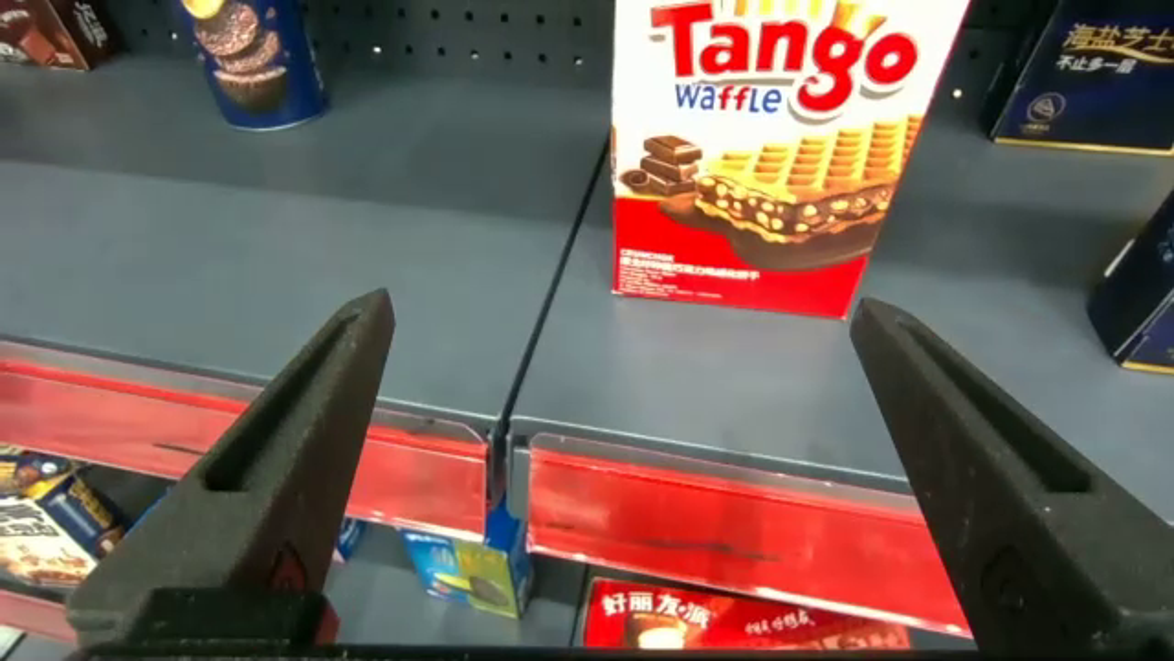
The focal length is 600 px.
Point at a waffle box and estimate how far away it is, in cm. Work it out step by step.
Pixel: (760, 156)
Endpoints: (611, 159), (908, 159)
Size in pixels = 908 − 611 = 297 px
True size ≈ 10.1 cm
Distance from the camera = focal length × true size ÷ size in pixels = 600 × 10.1 ÷ 297 = 20.4 cm
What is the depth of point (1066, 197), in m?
0.316
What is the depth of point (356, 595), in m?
0.575
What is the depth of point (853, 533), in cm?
19.2
